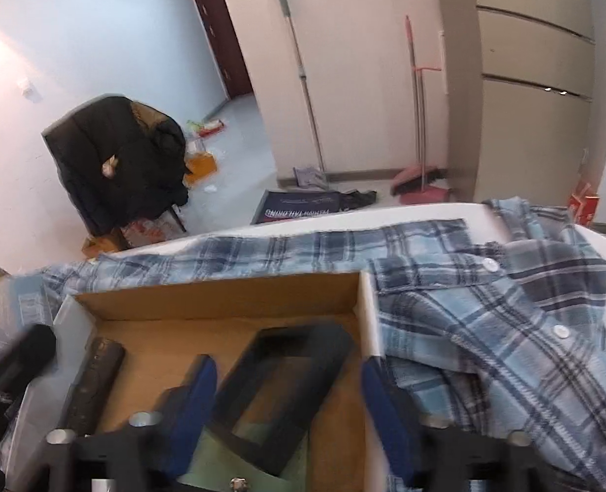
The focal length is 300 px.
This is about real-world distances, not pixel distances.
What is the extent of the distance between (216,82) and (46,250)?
10.530 ft

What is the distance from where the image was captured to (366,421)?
136 mm

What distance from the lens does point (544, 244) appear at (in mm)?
171

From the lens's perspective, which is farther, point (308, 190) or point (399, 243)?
point (308, 190)

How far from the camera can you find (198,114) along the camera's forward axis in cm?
315.6

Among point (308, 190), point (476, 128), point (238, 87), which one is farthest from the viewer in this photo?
point (238, 87)

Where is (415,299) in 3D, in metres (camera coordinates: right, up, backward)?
(0.069, -0.032, -0.175)

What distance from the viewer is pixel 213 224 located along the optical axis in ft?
5.455

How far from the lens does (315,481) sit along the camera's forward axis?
4.68 inches

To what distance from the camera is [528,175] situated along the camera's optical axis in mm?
958

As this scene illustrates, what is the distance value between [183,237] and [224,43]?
322.2 centimetres

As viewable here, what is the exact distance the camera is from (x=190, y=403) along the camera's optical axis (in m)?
0.081

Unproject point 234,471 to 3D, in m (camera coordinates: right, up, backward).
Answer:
(-0.036, -0.118, -0.124)

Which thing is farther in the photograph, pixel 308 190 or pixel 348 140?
pixel 308 190

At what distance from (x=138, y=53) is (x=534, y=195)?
3111mm

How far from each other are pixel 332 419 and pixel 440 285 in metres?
0.106

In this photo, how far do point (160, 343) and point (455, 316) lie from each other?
20.0cm

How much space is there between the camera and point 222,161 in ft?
7.553

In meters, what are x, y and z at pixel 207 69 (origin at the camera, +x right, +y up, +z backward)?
(-1.187, 2.359, -3.351)

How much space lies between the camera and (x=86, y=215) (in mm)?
1231

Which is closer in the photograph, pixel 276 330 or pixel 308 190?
pixel 276 330

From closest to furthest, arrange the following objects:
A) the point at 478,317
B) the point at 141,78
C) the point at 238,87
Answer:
the point at 478,317 < the point at 141,78 < the point at 238,87

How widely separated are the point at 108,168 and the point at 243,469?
1.379 metres
